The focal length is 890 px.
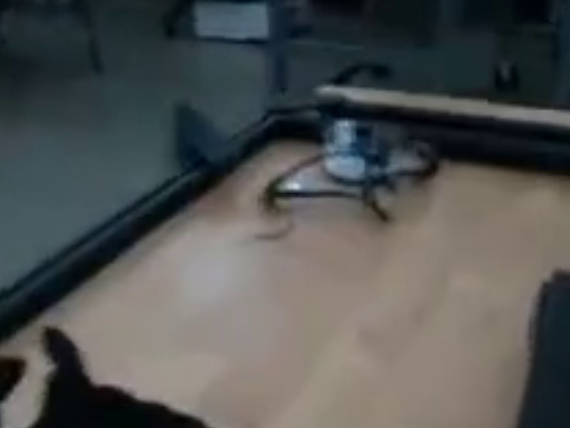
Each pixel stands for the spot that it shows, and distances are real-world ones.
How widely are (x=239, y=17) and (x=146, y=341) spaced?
13.708 ft

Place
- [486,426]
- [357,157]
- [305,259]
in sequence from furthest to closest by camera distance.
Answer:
[357,157]
[305,259]
[486,426]

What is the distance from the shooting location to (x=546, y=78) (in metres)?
3.423

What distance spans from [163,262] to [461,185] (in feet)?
0.859

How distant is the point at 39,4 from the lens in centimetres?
471.4

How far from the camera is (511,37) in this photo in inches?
140.12

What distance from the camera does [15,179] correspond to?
9.898 ft

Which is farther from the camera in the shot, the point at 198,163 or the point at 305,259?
the point at 198,163

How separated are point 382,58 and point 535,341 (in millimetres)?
3343

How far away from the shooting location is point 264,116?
2.691ft

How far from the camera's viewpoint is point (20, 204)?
9.225 feet

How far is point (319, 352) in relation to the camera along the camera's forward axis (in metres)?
0.485

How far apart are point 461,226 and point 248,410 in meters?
0.269

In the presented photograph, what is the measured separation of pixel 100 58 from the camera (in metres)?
4.428

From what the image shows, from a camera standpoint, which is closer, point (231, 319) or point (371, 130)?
point (231, 319)

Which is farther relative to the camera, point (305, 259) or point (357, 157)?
point (357, 157)

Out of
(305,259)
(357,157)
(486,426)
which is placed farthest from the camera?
(357,157)

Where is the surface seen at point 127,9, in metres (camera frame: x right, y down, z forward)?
(-0.910, -1.171, 5.394)

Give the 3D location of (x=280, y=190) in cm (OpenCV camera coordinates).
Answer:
(-0.2, -1.6, 68.2)

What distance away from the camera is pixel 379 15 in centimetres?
381.5

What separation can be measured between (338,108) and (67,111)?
9.934 ft

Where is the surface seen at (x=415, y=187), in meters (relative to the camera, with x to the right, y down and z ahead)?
(0.104, -0.019, 0.713)

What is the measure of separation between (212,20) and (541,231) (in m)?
4.109
